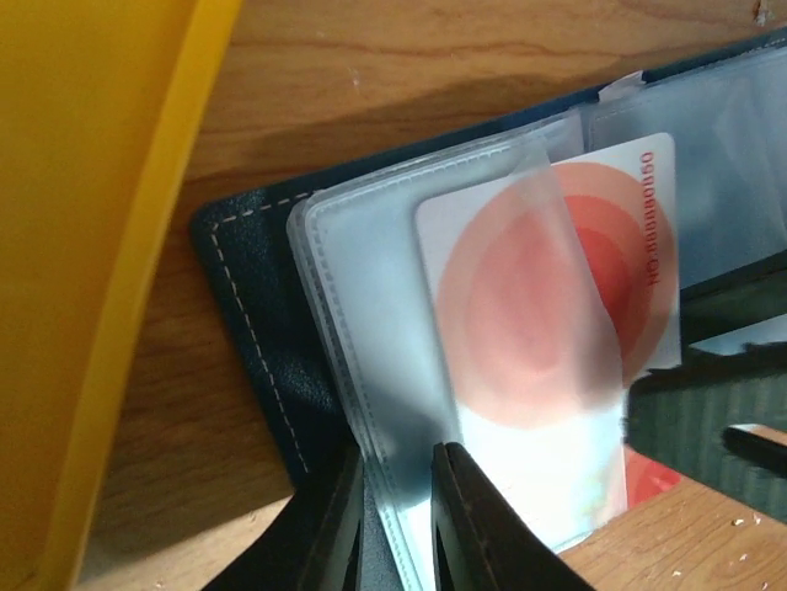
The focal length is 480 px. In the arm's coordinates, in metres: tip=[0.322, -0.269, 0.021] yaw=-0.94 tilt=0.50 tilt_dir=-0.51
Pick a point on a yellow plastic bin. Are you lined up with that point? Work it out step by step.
Yellow plastic bin: pixel (107, 79)
Spot straight below the gripper: (396, 473)
Error right in the picture ≈ -0.041 m
Error up in the picture ≈ 0.071 m
Picture right, in the arm's axes = (cos(yaw), sin(yaw)) = (cos(-0.94), sin(-0.94)) = (0.590, -0.808)
Picture up, in the arm's axes = (-sin(yaw), cos(yaw)) = (0.808, 0.590)
Move = error right · picture right + error up · picture up = -0.041 · (0.590, -0.808) + 0.071 · (0.808, 0.590) = (0.033, 0.075) m
New position = tip + move = (0.322, -0.269) + (0.033, 0.075) = (0.355, -0.194) m
Distance to move = √(0.033² + 0.075²) = 0.082 m
Lined up (within 0.02 m)? 0.082 ≥ 0.02, so no
